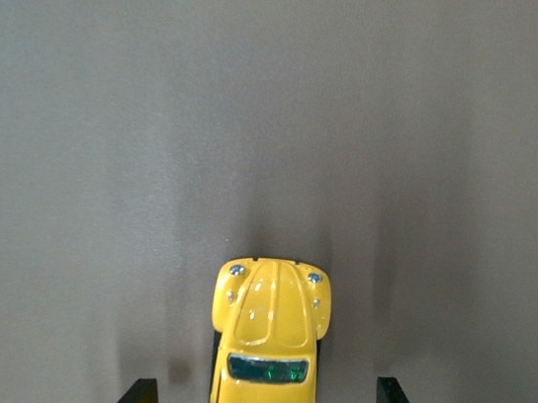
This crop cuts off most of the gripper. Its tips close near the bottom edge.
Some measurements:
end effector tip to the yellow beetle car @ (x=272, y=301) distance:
4.4 cm
